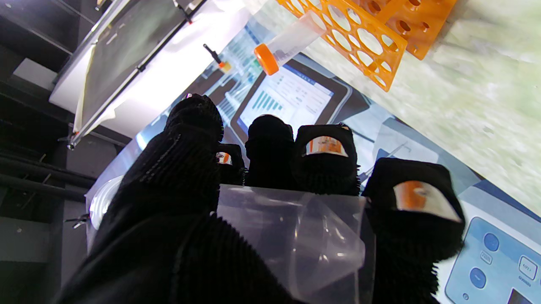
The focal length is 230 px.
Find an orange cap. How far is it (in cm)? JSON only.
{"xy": [265, 58], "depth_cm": 24.6}
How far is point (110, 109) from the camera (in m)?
1.37
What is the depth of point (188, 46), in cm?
128.7
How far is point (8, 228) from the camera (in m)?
2.11
